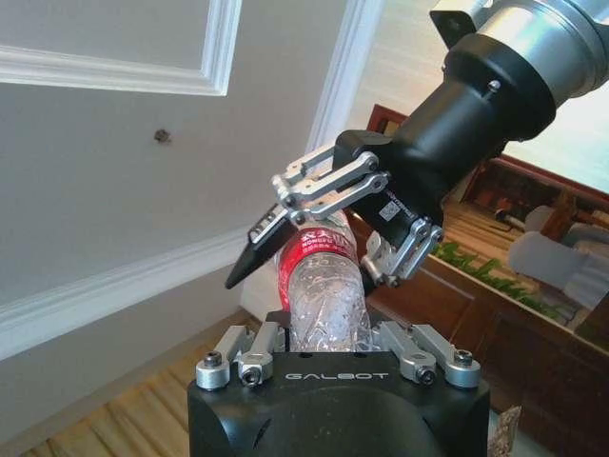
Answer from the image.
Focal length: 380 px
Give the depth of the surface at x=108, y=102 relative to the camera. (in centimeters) Roughly 144.9 centimeters from the viewpoint.
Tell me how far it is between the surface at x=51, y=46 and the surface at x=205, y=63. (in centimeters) About 62.9 centimeters, straight-line.
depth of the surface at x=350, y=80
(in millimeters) Roughly 2272 millimeters.
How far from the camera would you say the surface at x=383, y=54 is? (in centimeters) Looks like 214.6 centimeters.
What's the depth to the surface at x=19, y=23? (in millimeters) Somewhere near 1186 millimeters.
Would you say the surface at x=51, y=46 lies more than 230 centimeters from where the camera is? no
